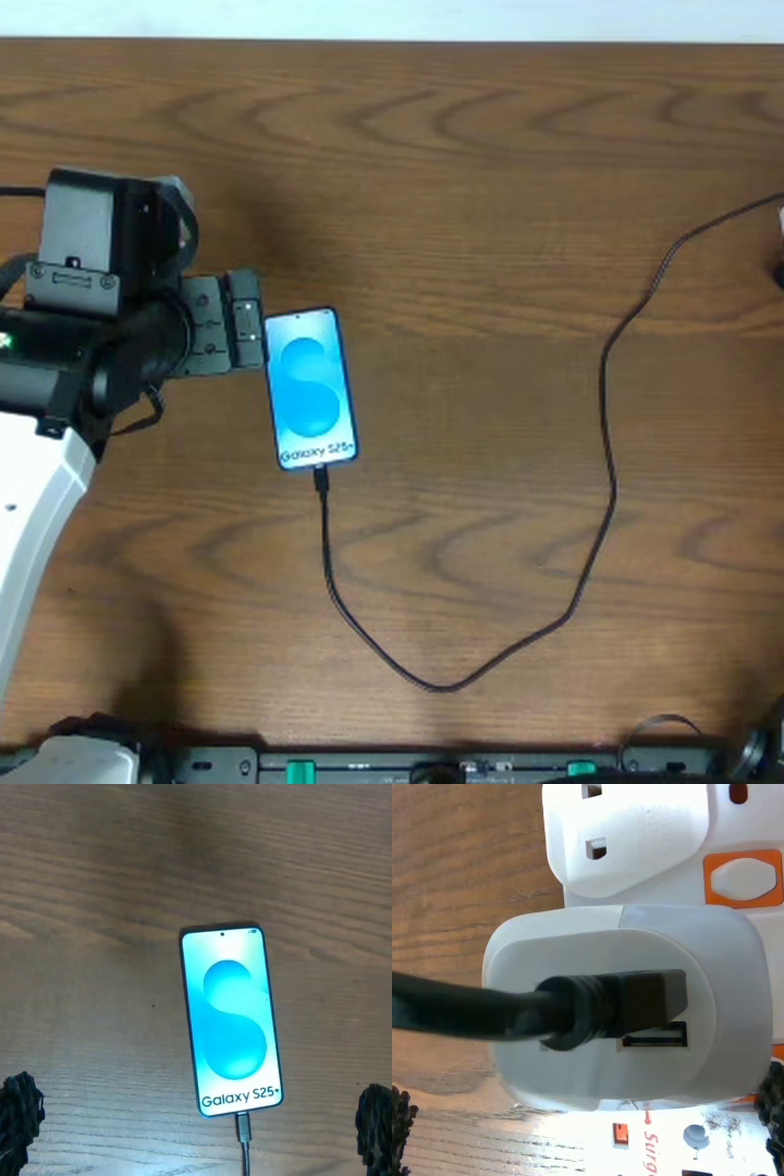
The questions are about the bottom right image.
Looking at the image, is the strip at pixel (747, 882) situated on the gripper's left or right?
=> I'd say right.
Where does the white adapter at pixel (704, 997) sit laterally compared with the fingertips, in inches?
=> Estimate: 1.0 inches right.
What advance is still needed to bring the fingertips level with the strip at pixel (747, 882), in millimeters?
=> Estimated 26 millimeters.
